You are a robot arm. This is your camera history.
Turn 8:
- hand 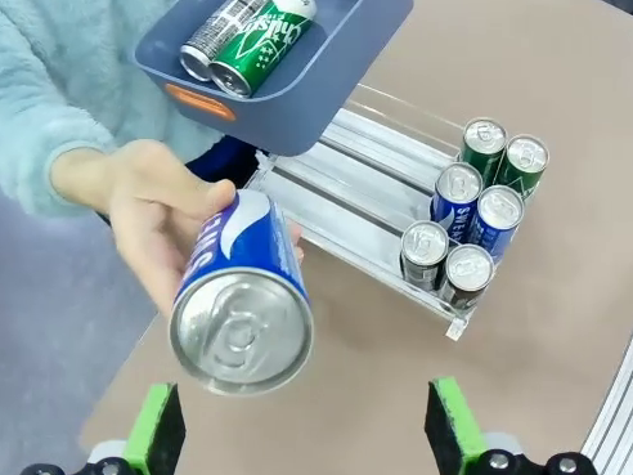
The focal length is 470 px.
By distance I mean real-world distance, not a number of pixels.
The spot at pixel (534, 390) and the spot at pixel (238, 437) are 38.8 cm apart.
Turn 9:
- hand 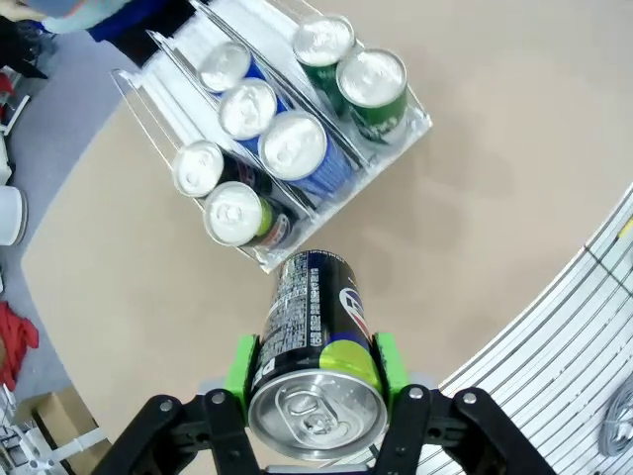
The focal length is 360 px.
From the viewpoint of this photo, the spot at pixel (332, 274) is 17.4 cm away.
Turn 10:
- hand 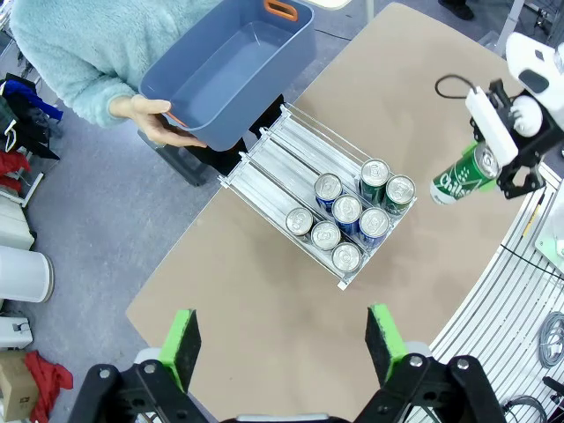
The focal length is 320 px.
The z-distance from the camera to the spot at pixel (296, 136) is 73.7 cm.
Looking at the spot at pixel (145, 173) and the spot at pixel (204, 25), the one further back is the spot at pixel (145, 173).
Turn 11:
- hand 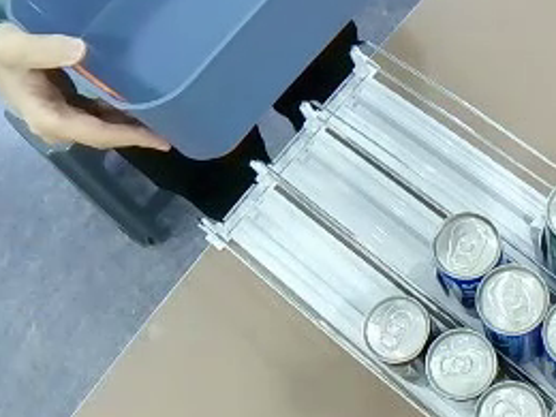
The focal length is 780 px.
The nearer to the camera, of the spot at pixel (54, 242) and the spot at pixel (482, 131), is the spot at pixel (482, 131).
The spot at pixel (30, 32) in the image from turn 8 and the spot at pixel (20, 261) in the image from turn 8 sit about 178.3 cm from each other.
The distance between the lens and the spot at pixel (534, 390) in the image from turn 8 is 52.3 cm.
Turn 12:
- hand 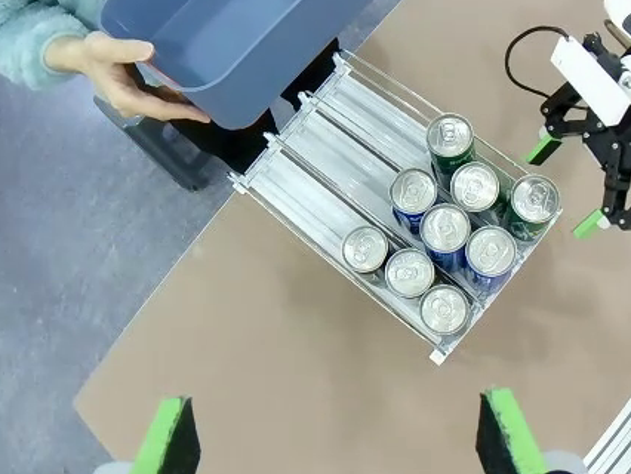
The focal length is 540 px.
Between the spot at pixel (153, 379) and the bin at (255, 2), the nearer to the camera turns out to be the bin at (255, 2).
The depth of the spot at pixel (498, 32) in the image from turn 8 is 73.8 cm.
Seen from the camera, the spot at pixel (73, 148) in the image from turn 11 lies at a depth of 152.7 cm.
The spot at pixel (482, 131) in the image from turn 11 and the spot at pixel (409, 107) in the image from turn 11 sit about 7.6 cm from each other.
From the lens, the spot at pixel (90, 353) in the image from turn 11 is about 180.3 cm away.
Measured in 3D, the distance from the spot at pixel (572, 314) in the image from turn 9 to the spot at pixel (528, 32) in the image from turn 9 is 40.4 cm.
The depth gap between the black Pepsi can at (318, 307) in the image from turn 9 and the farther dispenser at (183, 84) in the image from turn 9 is 30.3 cm.
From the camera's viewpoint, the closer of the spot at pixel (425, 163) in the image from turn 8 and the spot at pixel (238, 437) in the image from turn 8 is the spot at pixel (238, 437) in the image from turn 8.
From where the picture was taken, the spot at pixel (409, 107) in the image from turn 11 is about 74.6 cm away.
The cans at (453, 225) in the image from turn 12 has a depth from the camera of 52.8 cm.
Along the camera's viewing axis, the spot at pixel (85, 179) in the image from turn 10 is 205.3 cm out.
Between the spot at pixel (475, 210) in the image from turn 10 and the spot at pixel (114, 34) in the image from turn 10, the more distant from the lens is the spot at pixel (475, 210) in the image from turn 10.
